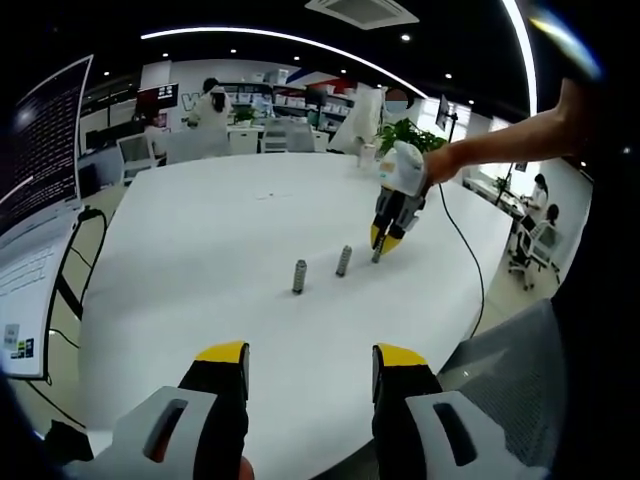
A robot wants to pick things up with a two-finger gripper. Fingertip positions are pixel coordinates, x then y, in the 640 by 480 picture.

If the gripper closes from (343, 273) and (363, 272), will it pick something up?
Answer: No

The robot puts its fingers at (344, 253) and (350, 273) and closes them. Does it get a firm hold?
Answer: Yes

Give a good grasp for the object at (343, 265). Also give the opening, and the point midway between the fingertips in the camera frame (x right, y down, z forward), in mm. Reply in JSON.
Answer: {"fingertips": [[332, 263], [355, 262]], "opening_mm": 41, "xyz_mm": [48, 22, 348]}

